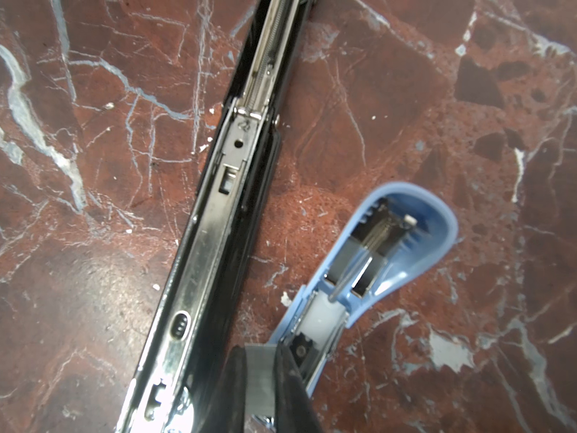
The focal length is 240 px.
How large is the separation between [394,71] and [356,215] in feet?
0.26

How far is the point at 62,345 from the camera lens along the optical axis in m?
0.11

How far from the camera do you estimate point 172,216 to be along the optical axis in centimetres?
12.0

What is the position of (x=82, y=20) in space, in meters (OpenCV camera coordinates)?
(-0.123, -0.111, 0.132)

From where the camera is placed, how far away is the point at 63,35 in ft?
0.42

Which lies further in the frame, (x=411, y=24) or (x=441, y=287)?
(x=411, y=24)

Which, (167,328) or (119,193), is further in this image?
(119,193)

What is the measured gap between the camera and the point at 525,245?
136mm

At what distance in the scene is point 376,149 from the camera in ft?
0.45

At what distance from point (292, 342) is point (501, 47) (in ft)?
0.61

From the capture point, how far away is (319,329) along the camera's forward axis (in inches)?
4.19

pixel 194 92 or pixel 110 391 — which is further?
pixel 194 92

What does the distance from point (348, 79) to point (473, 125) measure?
0.227 feet

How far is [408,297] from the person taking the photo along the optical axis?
0.414ft

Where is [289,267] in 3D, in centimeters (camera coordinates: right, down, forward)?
(0.0, 2.4, 12.3)

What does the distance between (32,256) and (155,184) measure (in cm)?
7.2

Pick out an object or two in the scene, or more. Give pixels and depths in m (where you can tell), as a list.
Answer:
- long black stapler (212,232): 0.095 m
- small blue stapler (388,254)

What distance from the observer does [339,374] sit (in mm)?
117
